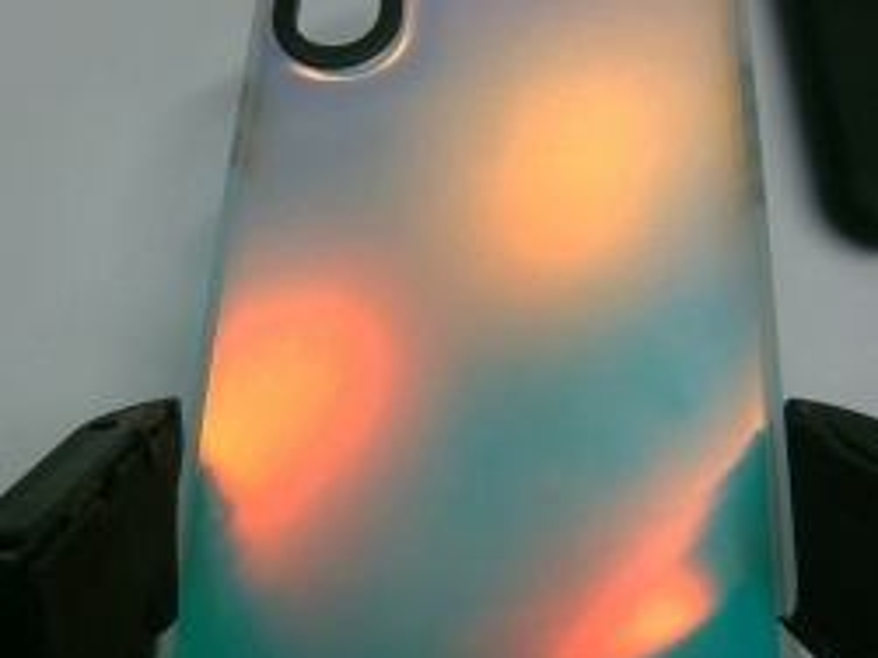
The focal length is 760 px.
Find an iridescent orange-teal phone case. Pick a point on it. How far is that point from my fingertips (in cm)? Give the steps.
Where the fingertips would meet: pixel (470, 471), depth ≈ 11.4 cm
Iridescent orange-teal phone case: pixel (487, 264), depth ≈ 8.8 cm
Forward = object depth − fingertip depth = 8.8 − 11.4 = -2.6 cm
Right of the fingertips ≈ 0.0 cm
Down from the fingertips ≈ -2.6 cm
Total distance = √(forward² + right² + down²) = √((-2.6)² + 0.0² + (-2.6)²) = 3.7 cm
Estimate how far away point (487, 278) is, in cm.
8.7
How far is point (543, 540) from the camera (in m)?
0.08
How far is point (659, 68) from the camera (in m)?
0.10
